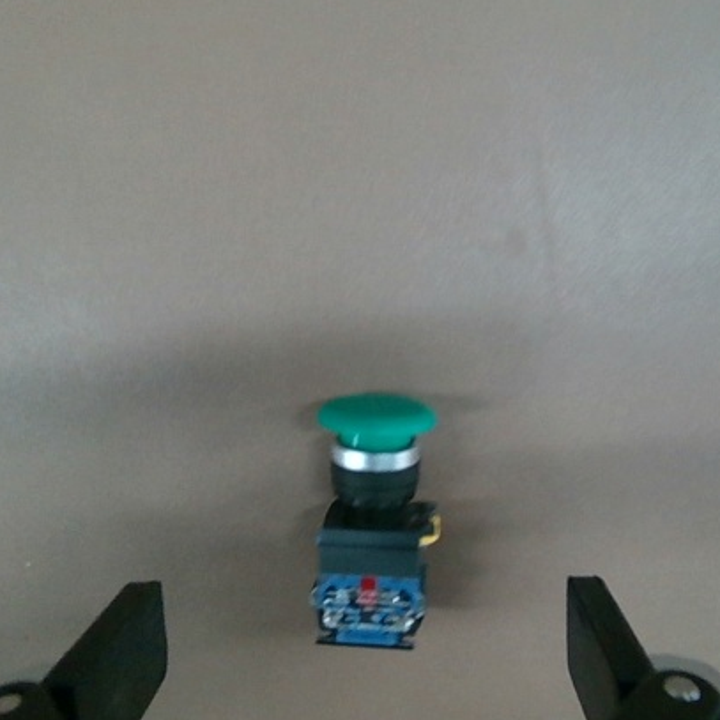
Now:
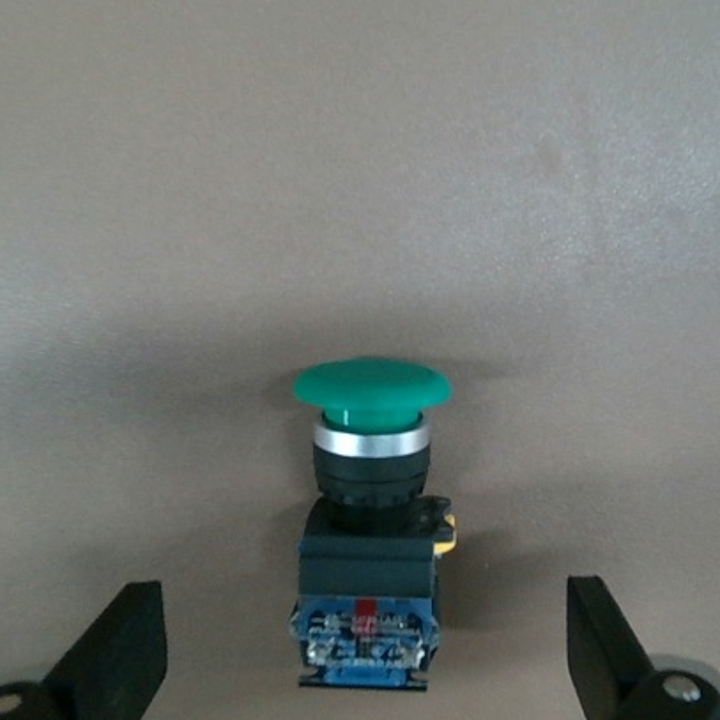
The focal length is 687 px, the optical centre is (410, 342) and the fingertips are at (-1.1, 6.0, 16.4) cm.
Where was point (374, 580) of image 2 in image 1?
[375, 564]
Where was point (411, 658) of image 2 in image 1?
[402, 625]
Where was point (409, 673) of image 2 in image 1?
[401, 635]
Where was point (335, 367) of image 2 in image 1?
[345, 401]
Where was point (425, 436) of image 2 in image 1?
[416, 454]
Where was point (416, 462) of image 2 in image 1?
[409, 474]
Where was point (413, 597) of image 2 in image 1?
[404, 577]
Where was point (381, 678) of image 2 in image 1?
[379, 639]
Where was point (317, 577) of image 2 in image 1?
[331, 561]
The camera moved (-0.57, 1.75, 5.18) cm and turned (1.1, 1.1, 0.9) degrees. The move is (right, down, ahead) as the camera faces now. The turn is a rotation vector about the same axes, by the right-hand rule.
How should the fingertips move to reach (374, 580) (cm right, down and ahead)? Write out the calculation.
In image 1: (375, 564)
Lens distortion: small
Without the rotation = (375, 564) rotated by (-1.1, -1.1, -0.9) degrees = (365, 580)
Shift in x = 365 - 374 = -9 px, too small to triangulate
Depth by eye ≈ 16.4 cm
Right of the camera = (x - centre x) × depth / focal length = (374 - 410) × 16.4 / 687 = -0.9 cm
Down from the camera = (y - centre y) × depth / focal length = (580 - 342) × 16.4 / 687 = 5.7 cm
Offset = (right, down, depth) - fingertips = (-0.9, 5.7, 16.4) - (-1.1, 6.0, 16.4) = (0.2, -0.3, 0.0) cm
Between the fingers? yes
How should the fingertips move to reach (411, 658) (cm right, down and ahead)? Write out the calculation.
In image 1: (402, 625)
Lens distortion: small
Without the rotation = (402, 625) rotated by (-1.1, -1.1, -0.9) degrees = (393, 641)
Shift in x = 393 - 411 = -18 px
Pixels from centre = 393 - 410 = -17 px
Depth = (focal length × move right - pixels from centre × move ahead) / shift = (687 × (-0.57) - (-17) × 5.18) / (-18) = (-391.59 - (-88.06)) / (-18) = -303.53 / (-18) = 16.9 cm
Right of the camera = (x - centre x) × depth / focal length = (411 - 410) × 16.9 / 687 = 0.0 cm
Down from the camera = (y - centre y) × depth / focal length = (658 - 342) × 16.9 / 687 = 7.8 cm
Offset = (right, down, depth) - fingertips = (0.0, 7.8, 16.9) - (-1.1, 6.0, 16.4) = (1.1, 1.8, 0.5) cm
Between the fingers? no
